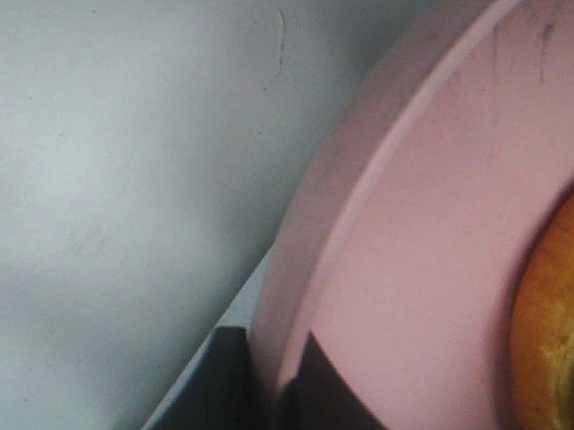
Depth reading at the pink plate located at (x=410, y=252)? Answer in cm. 12.1 centimetres
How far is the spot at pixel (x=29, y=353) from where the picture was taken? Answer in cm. 20.5 centimetres
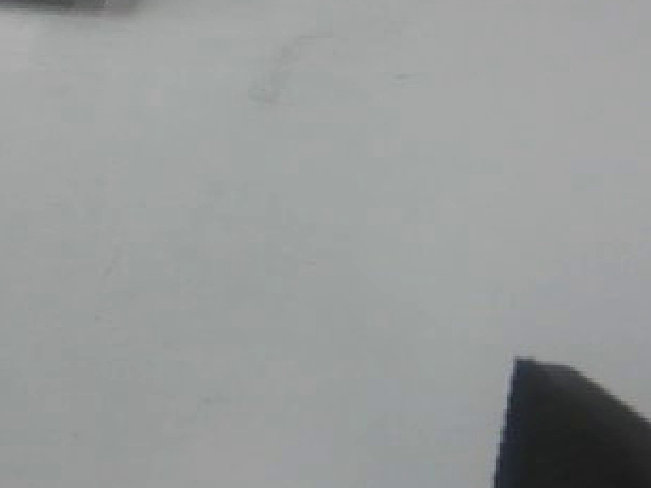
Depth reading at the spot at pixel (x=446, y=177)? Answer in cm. 48.3 centimetres
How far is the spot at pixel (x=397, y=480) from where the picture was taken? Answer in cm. 38.9 centimetres
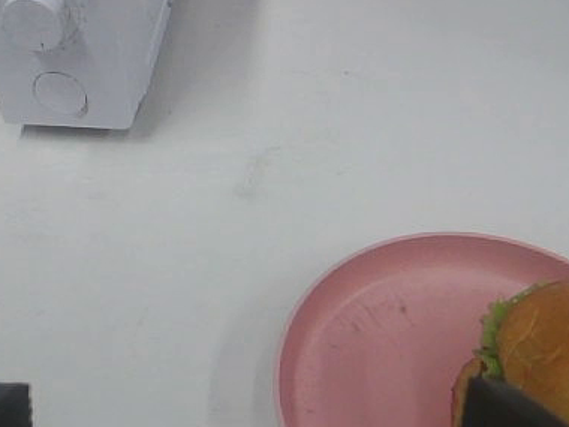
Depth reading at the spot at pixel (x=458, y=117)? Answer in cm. 57.6 centimetres
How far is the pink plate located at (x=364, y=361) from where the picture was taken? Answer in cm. 41.4 centimetres
